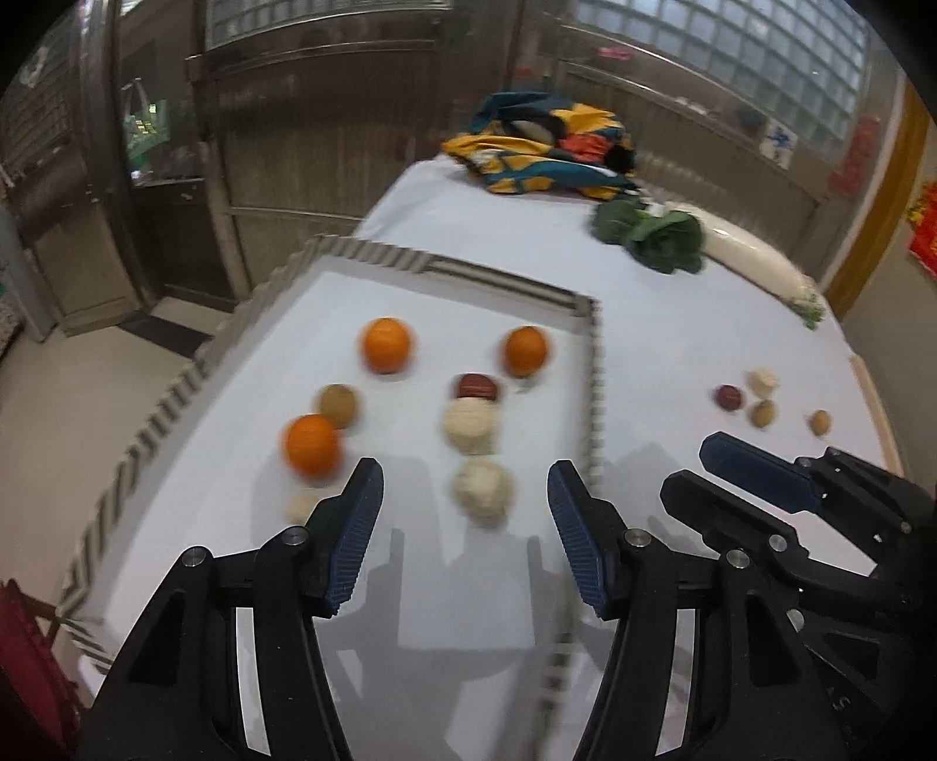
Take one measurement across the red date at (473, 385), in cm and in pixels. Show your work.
Physical size ≈ 2.4 cm
Edge pixels: (456, 384), (498, 388)
Size in pixels = sqrt((498 - 456)^2 + (388 - 384)^2) = 42 px
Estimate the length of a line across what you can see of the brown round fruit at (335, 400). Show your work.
Physical size ≈ 2.5 cm
Edge pixels: (321, 389), (358, 419)
Size in pixels = sqrt((358 - 321)^2 + (419 - 389)^2) = 48 px
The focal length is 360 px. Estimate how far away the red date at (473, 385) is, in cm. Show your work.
Distance from the camera = focal length * physical size / size in pixels = 360 * 2.4 / 42 = 20.6 cm
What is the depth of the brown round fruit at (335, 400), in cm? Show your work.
Distance from the camera = focal length * physical size / size in pixels = 360 * 2.5 / 48 = 18.8 cm
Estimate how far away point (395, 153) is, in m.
0.637
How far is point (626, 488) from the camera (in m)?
0.193
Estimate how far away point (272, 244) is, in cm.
89.3
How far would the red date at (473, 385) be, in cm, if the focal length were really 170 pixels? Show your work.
Distance from the camera = focal length * physical size / size in pixels = 170 * 2.4 / 42 = 9.7 cm
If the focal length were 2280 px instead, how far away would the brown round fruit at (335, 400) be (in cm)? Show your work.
Distance from the camera = focal length * physical size / size in pixels = 2280 * 2.5 / 48 = 118.8 cm
